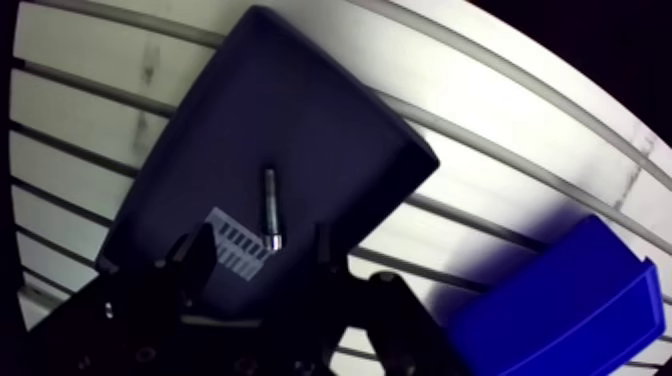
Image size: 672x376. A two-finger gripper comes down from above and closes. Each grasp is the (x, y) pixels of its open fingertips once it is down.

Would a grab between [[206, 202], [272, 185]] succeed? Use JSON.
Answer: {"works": false, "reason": "slips"}

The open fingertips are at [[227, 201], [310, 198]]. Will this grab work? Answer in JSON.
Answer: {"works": true}

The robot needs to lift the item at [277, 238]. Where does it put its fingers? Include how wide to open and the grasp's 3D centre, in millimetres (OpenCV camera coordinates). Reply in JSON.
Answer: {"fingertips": [[242, 209], [298, 209]], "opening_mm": 35, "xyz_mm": [-38, 7, 233]}

